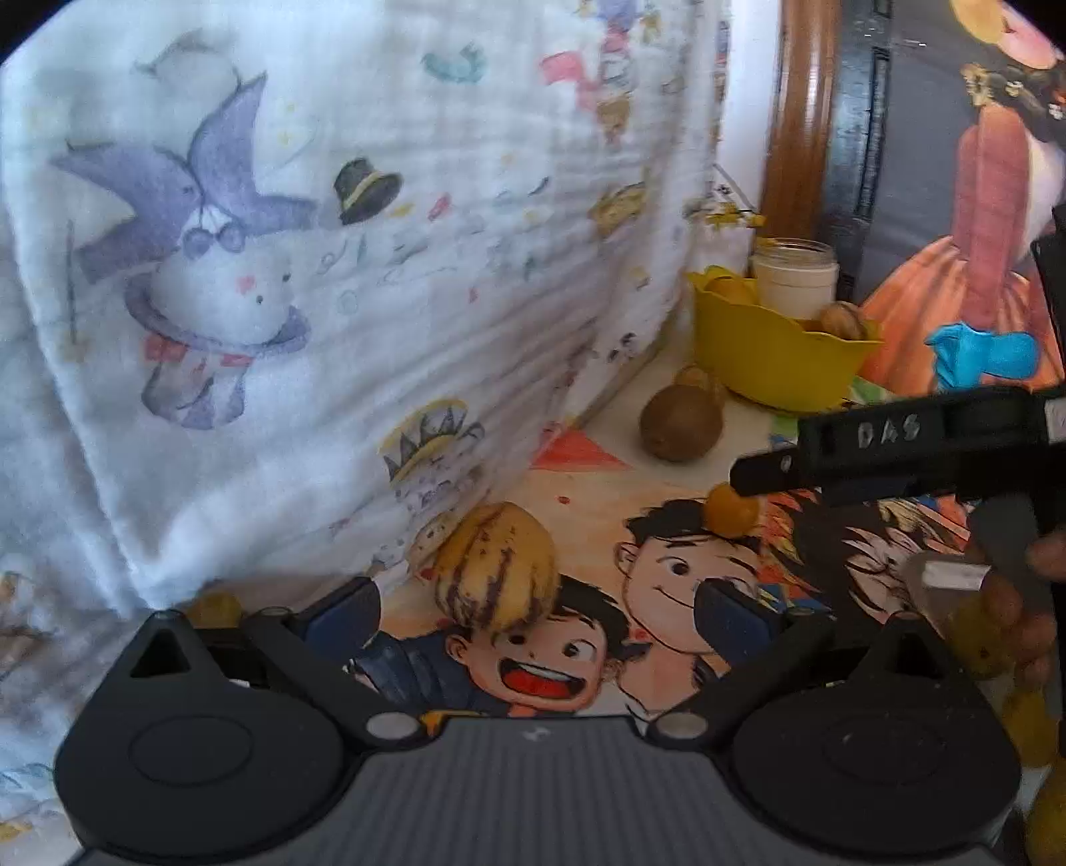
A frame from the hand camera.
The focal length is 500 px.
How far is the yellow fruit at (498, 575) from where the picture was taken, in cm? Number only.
17.2
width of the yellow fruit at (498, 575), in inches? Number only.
1.8
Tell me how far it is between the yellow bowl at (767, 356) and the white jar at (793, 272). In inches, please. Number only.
3.2
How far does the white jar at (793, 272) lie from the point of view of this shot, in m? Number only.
0.365
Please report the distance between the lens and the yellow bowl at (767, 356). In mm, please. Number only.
387
